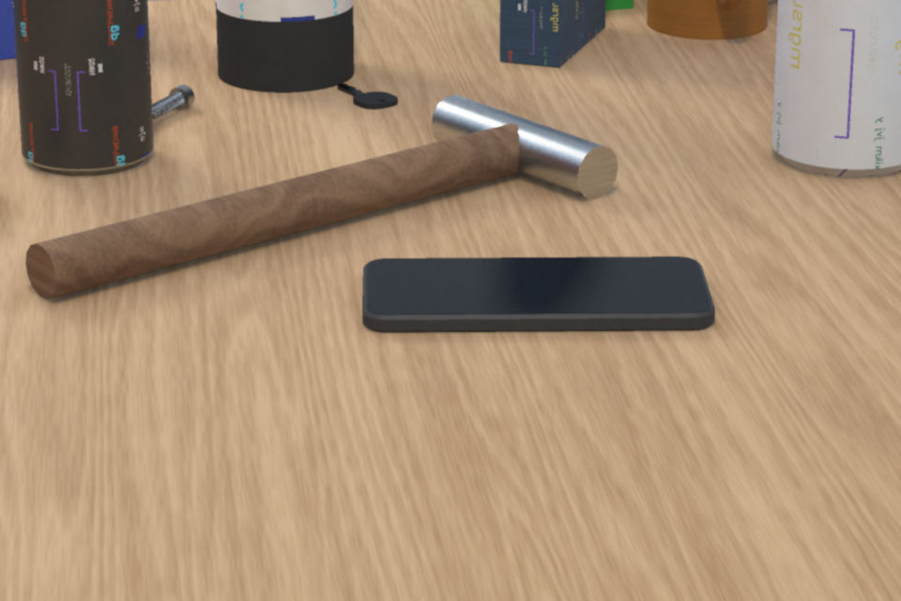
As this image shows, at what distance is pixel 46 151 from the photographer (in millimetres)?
1333

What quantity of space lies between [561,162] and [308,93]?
21.9cm

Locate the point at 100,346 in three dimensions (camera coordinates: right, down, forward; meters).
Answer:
(-0.146, 0.019, 1.128)

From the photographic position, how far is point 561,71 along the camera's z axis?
151.0 cm

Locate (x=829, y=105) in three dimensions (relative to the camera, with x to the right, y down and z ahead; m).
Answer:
(0.185, -0.095, 1.321)

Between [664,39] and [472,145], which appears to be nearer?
[472,145]

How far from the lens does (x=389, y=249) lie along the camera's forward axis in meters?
1.239

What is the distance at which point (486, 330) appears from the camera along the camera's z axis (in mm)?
1141

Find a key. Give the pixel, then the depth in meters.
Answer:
[369, 98], 1.452 meters

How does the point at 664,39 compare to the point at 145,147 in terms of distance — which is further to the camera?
the point at 664,39

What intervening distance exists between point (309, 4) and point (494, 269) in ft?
1.041

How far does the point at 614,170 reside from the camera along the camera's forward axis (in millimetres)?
1308

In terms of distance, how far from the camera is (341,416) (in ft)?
3.478

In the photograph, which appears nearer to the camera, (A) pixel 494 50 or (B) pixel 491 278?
(B) pixel 491 278

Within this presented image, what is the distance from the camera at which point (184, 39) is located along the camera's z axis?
1571mm

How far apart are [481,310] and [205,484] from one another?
188 mm

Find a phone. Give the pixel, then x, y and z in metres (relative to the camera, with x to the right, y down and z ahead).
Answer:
(536, 295), at (0.037, -0.002, 1.161)

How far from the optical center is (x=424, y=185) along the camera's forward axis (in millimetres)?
1289
